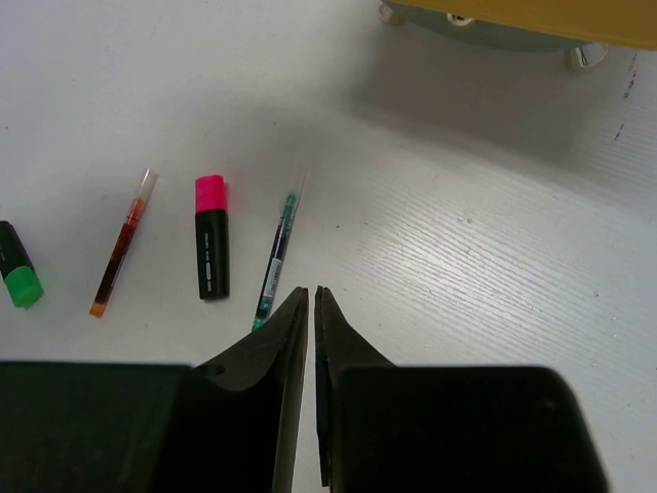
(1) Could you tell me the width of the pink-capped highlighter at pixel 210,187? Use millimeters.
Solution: Approx. 26 mm.
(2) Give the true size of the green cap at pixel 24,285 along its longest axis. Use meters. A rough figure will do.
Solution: Approx. 0.04 m.
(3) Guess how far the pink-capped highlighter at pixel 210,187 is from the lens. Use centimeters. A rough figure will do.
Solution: Approx. 34 cm.
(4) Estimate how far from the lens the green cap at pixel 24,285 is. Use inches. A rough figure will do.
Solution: Approx. 15 in.
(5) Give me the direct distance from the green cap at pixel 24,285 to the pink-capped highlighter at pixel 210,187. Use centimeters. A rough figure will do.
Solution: Approx. 21 cm.
